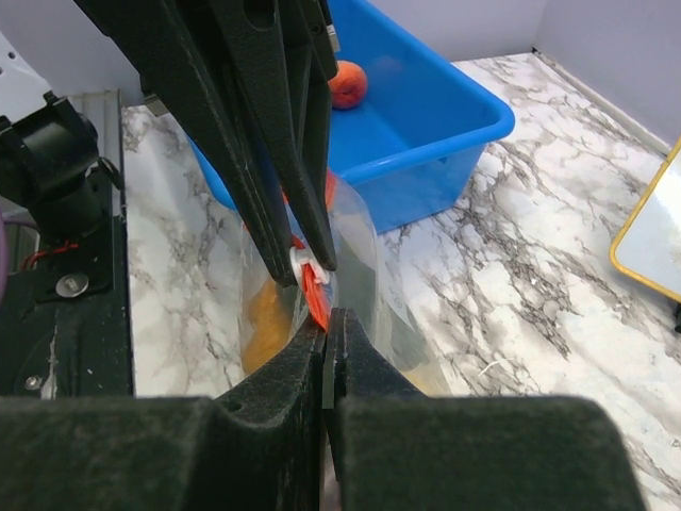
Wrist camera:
farther from lens, the point at x=516, y=37 or the point at x=135, y=228	the point at x=516, y=37
depth of the point at x=449, y=88	52 centimeters
depth to the point at x=581, y=291	47 centimeters
